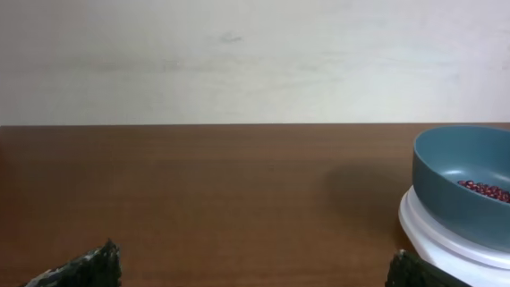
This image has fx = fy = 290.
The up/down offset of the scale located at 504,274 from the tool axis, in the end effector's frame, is 5.4 inches down.
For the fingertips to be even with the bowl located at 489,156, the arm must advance 9.8 inches.
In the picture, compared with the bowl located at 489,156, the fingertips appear lower.
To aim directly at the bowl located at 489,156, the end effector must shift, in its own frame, down.
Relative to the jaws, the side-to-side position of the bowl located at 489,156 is 11.1 inches right.
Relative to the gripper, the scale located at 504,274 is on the right.
